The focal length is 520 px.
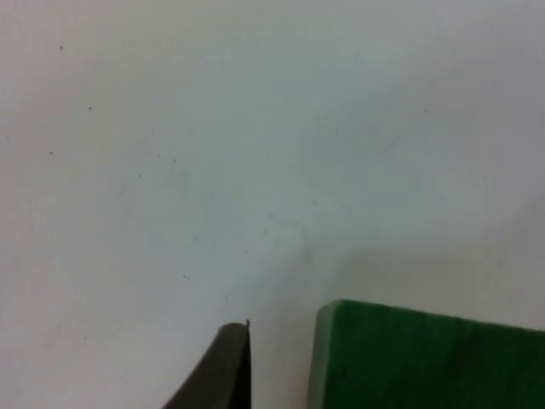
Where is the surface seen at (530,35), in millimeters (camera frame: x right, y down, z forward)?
(87, -62, 176)

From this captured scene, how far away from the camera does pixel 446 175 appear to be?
0.165 metres

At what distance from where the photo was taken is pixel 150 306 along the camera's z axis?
15.6cm

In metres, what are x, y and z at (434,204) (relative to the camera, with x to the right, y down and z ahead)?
(0.051, -0.004, 0.163)

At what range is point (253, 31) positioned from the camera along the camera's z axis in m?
0.177

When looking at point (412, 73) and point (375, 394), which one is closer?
point (375, 394)

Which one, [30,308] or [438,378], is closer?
[438,378]

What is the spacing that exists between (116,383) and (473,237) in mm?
115

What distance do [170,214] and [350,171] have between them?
58 mm

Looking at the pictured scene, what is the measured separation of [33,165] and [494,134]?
0.484ft

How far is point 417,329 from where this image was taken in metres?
0.106

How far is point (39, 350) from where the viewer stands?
0.154 m

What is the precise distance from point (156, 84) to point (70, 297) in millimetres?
73

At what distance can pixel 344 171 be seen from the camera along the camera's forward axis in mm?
166

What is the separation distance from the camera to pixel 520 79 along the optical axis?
0.565ft

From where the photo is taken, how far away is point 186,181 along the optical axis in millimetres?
165

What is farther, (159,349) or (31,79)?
(31,79)

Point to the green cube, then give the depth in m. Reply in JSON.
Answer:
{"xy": [425, 358], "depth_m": 0.105}
